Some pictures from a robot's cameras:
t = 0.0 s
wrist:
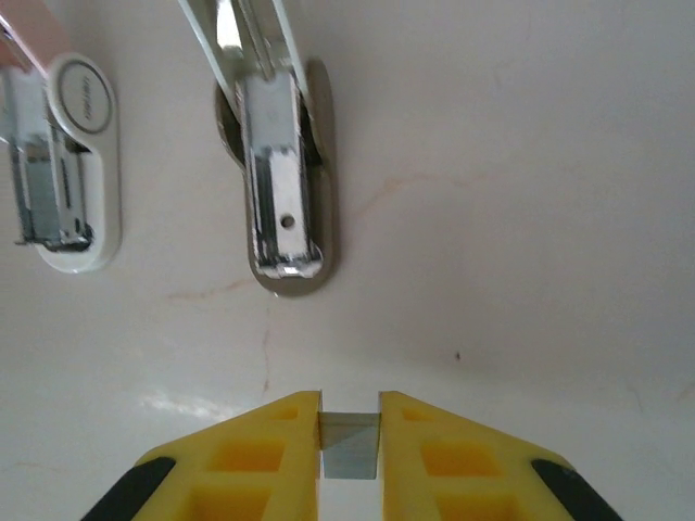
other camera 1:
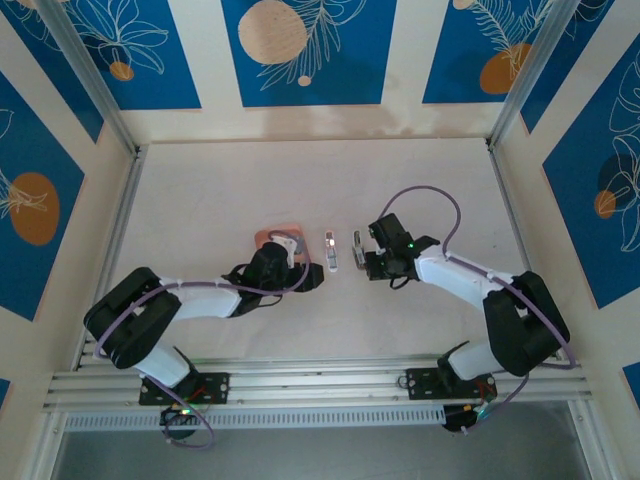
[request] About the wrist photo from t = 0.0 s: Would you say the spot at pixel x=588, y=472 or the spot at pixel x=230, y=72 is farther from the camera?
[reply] The spot at pixel x=588, y=472.
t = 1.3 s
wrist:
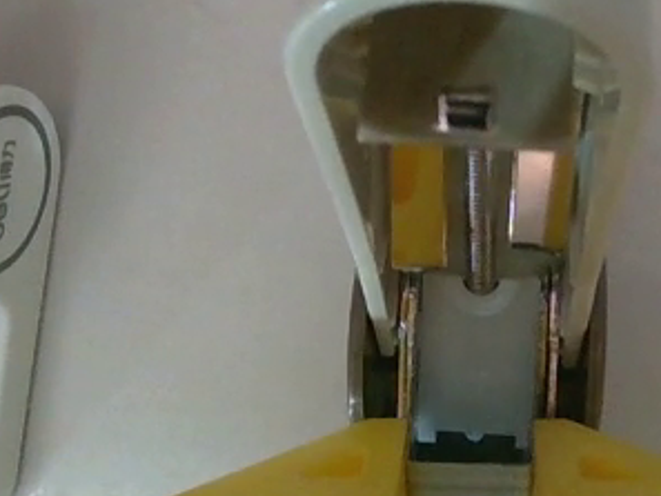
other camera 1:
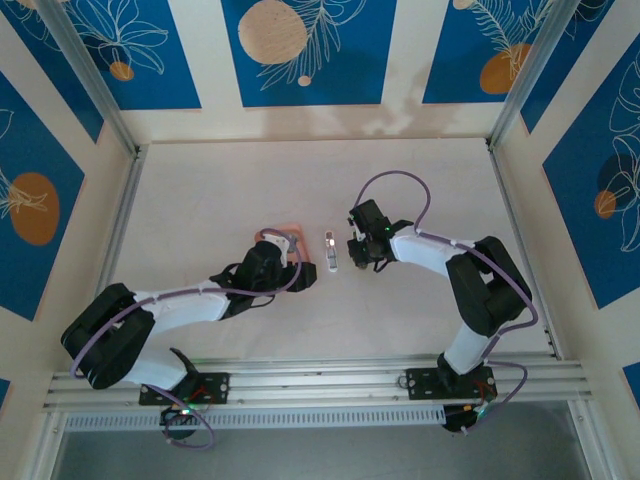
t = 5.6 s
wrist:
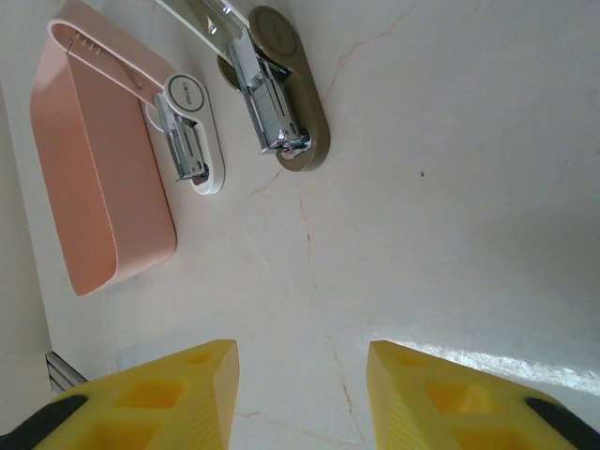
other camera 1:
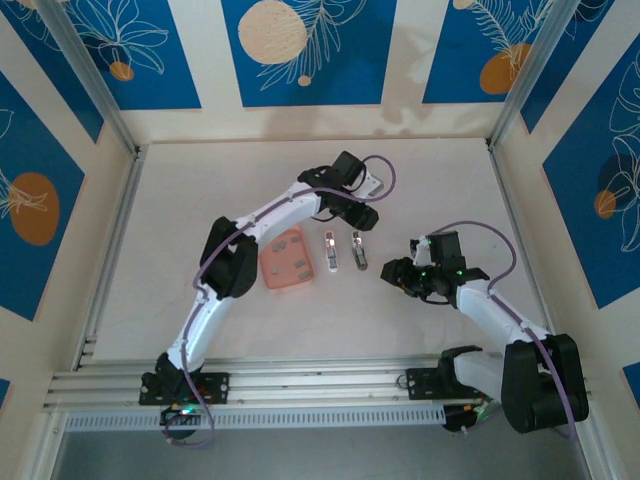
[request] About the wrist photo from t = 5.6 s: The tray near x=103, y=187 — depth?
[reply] 8.9 inches.
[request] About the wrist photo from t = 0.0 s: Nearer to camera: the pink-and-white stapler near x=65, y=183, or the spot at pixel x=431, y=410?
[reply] The spot at pixel x=431, y=410.
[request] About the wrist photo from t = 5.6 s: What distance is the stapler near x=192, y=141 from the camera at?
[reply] 8.0 inches.
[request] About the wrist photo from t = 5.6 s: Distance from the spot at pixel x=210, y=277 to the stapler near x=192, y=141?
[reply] 3.4 inches.
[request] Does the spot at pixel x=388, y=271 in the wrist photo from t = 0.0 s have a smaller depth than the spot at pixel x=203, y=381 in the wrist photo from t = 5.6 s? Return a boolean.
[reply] False
